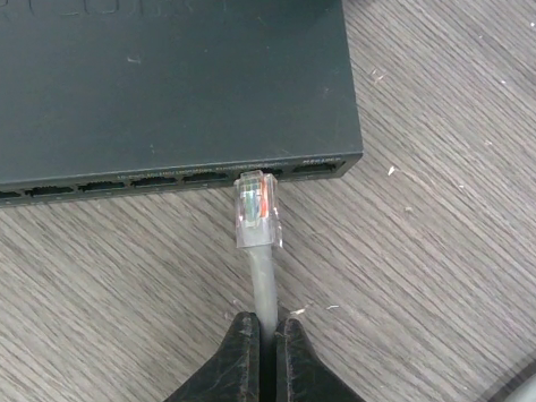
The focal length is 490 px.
Give an estimate of the overall length of the plug seen at (257, 210). Answer in metres.
I'd guess 0.020 m.
I'm wondering how far the switch seen at (67, 95) is from the plug seen at (257, 210). Answer in metres.
Close to 0.058 m.
To grasp the plug seen at (257, 210), what opening width is needed, in metres?
My estimate is 0.011 m.
What distance separates the plug seen at (257, 210) from the camera, in metres?
Estimated at 0.128 m.
What is the distance between the camera and the switch seen at (67, 95), in metres?
Approximately 0.127 m.
